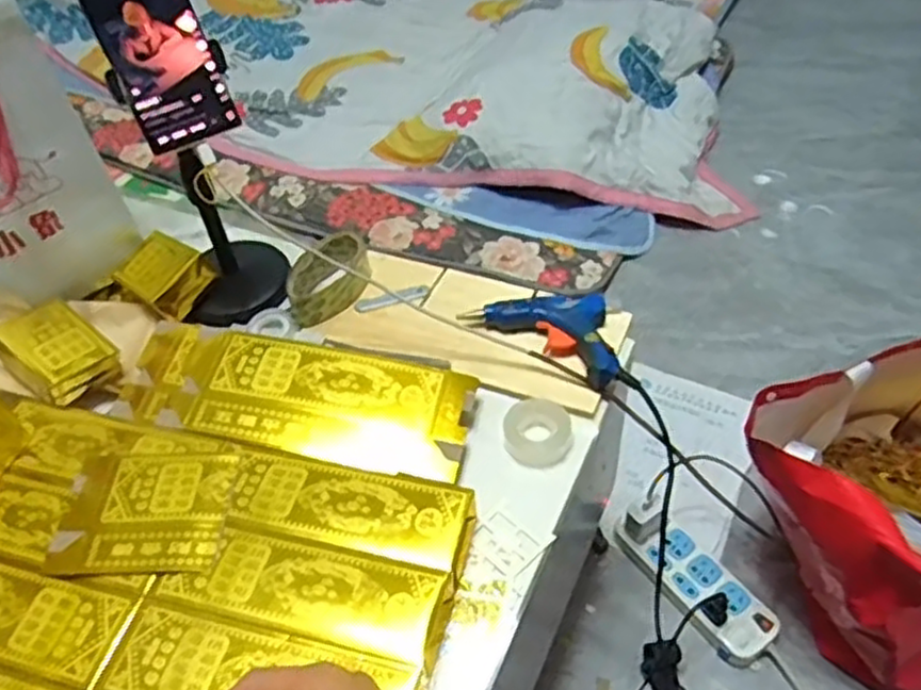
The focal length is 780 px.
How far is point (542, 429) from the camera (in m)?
0.613
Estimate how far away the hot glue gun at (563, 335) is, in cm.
68.1
